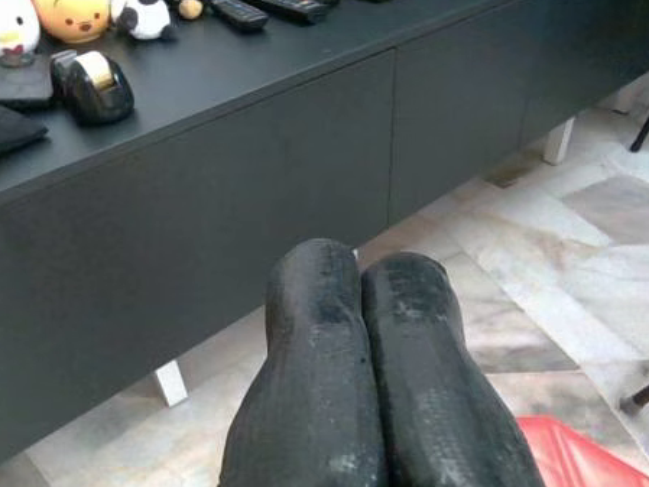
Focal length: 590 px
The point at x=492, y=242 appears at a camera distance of 136.2 cm.
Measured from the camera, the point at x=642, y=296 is 121.2 cm away.
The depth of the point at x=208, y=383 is 108.7 cm.
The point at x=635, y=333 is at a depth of 113.9 cm.
